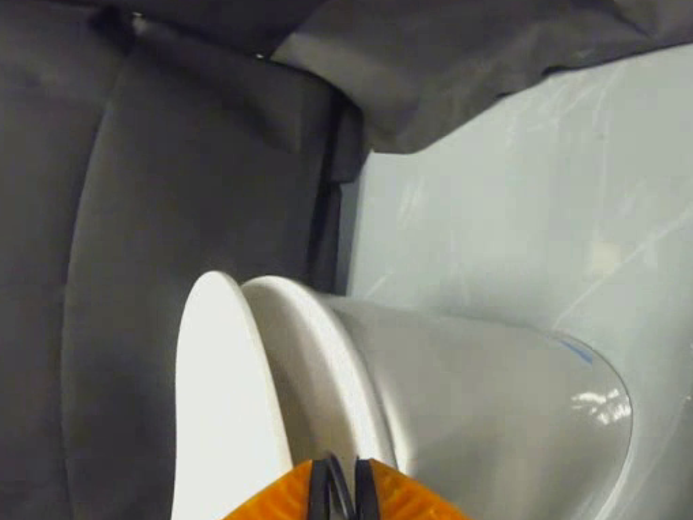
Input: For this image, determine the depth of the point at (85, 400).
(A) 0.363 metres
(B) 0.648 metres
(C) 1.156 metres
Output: (B)
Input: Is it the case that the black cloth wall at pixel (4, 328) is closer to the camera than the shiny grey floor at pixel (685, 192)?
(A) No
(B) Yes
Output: (A)
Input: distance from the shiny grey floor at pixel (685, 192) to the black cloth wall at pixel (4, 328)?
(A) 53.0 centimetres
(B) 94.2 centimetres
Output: (B)
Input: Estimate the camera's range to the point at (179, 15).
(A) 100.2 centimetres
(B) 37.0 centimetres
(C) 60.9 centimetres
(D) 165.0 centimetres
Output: (C)
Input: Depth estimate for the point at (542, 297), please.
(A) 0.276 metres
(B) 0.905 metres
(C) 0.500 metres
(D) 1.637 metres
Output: (C)
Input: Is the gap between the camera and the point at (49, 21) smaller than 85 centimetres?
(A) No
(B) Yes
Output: (B)
